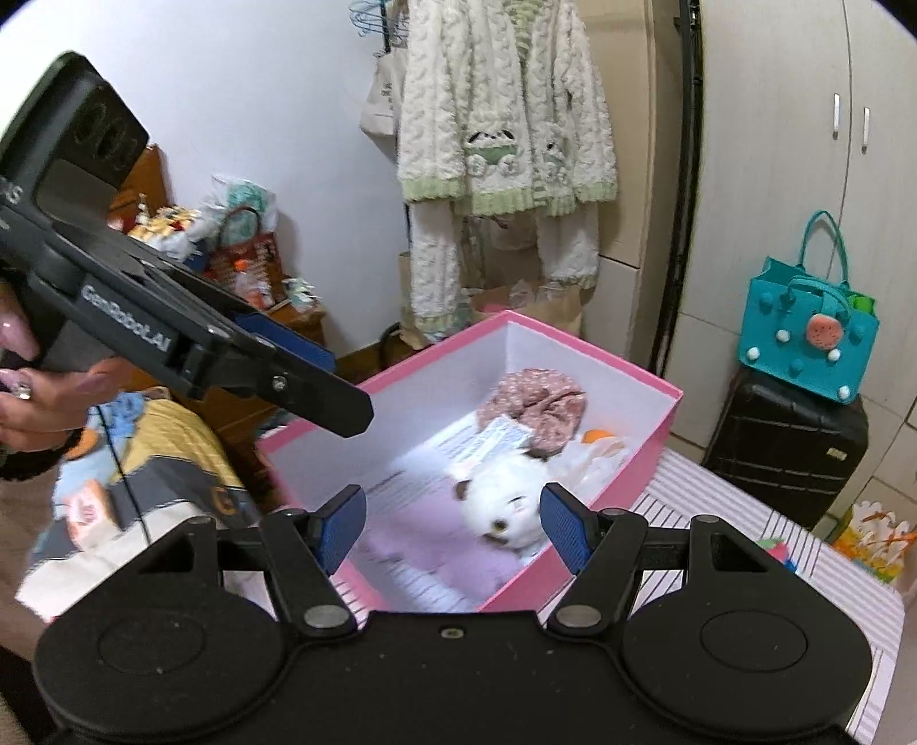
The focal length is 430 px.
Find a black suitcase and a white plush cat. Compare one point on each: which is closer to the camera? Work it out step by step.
Black suitcase: at (791, 446), depth ~ 67.4 cm
White plush cat: at (501, 495), depth ~ 29.2 cm
Depths: 29.2 < 67.4
Closer: white plush cat
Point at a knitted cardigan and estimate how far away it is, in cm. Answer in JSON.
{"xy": [504, 109], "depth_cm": 75.5}
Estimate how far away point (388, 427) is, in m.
0.394
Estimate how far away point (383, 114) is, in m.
1.121
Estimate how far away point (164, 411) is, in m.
0.888
